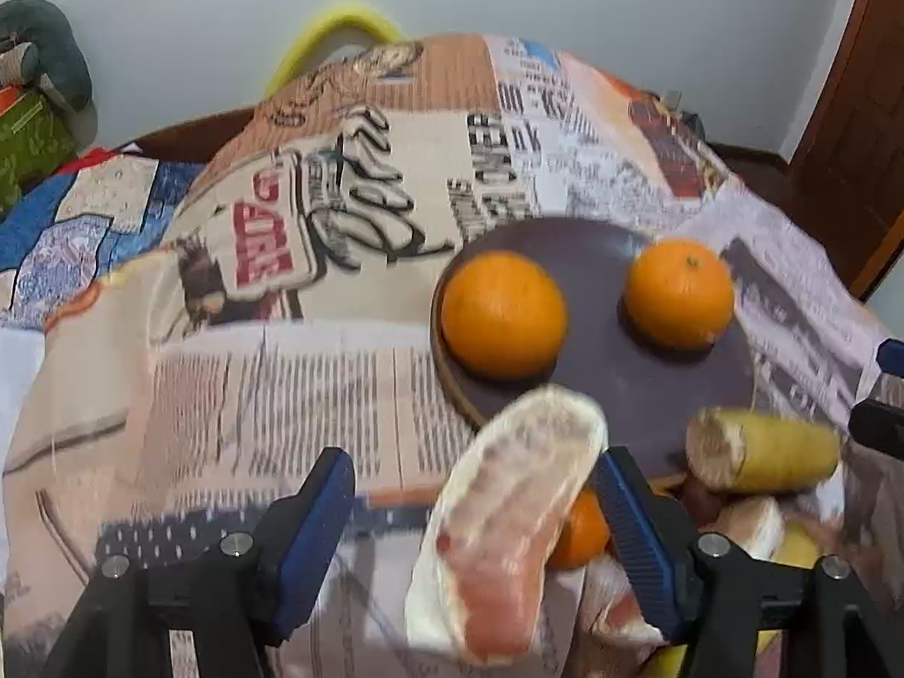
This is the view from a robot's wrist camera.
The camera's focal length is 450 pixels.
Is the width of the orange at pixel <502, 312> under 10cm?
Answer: yes
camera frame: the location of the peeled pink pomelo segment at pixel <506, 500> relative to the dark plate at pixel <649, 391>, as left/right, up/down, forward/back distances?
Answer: left by 8.5cm; down by 3.2cm; back by 7.6cm
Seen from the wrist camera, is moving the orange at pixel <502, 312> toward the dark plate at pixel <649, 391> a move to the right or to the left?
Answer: right
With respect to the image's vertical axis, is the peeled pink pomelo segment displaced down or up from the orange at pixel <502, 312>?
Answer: down
